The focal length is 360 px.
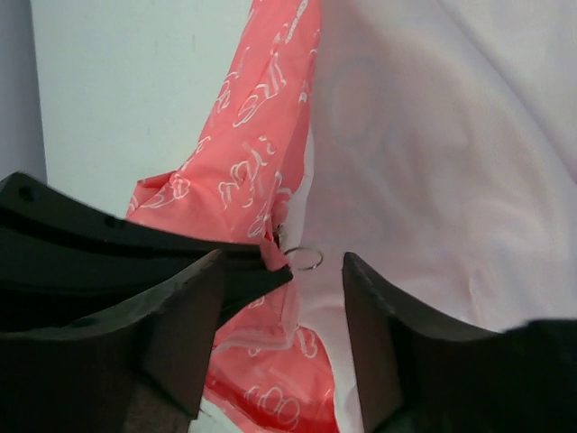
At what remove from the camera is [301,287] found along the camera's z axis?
0.32 meters

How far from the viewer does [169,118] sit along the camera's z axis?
0.43 meters

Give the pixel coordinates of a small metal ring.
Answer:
[305, 259]

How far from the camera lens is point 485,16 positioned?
216 millimetres

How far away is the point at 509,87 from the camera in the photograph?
0.721 feet

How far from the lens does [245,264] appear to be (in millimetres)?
160

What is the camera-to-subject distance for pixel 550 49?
0.21m

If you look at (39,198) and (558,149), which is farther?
(558,149)

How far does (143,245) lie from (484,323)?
0.22m

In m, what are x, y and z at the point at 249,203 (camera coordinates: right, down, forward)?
(-0.023, -0.006, 0.178)

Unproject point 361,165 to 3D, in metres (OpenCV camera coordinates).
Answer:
(0.053, -0.040, 0.286)

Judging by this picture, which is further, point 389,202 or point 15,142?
point 15,142

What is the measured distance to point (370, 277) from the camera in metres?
0.11

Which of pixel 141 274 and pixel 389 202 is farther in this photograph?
pixel 389 202

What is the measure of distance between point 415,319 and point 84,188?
2.005 ft

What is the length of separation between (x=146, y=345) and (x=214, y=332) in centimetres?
5.9

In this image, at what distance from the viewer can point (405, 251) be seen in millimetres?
273

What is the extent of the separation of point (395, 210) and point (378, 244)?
3.2 cm
